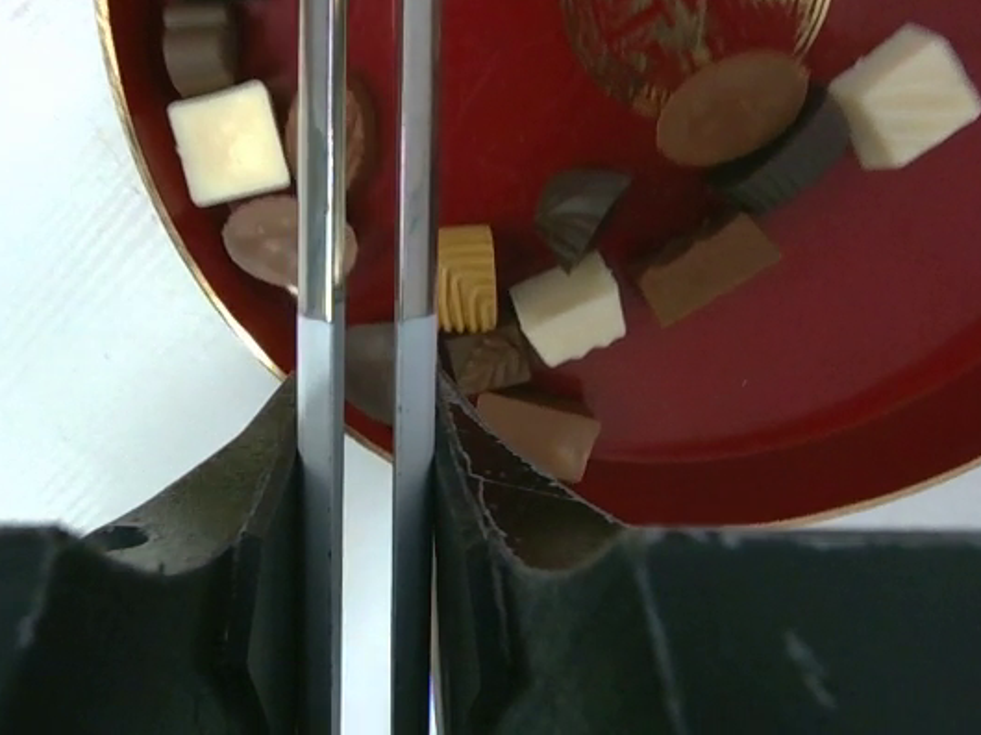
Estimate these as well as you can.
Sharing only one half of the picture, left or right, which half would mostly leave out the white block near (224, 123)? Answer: right
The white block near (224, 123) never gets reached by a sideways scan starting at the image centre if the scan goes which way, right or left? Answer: right
